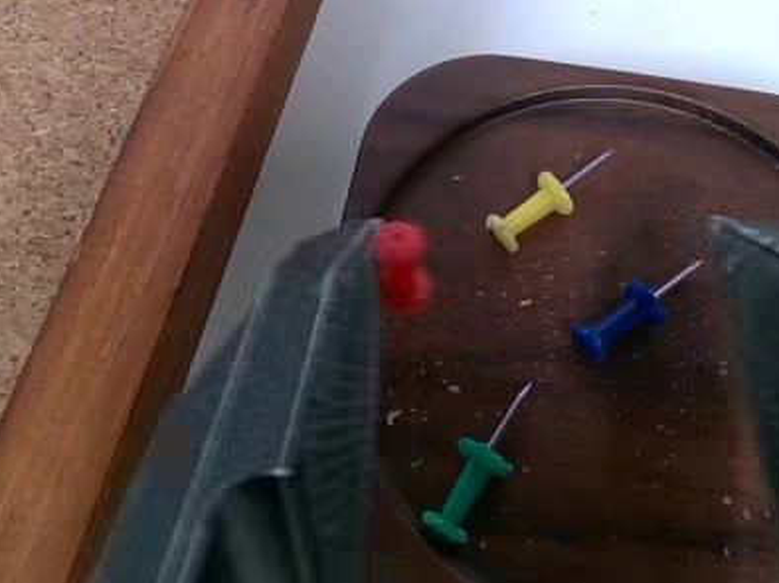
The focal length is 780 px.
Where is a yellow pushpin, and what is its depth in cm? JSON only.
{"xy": [550, 198], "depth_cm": 13.5}
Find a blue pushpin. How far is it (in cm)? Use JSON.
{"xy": [643, 307], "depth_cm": 12.6}
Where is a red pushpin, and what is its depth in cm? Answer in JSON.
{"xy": [400, 242], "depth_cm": 12.1}
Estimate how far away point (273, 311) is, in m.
0.07
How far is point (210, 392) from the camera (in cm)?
6.4
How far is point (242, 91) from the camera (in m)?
0.13
